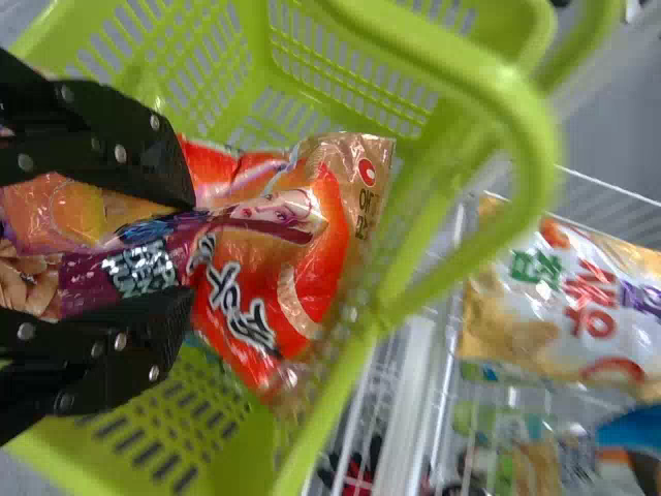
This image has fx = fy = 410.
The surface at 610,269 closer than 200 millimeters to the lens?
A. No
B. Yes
A
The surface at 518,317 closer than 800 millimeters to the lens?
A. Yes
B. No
A
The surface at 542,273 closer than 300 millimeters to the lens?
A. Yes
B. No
B
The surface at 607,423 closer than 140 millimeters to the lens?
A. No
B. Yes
A
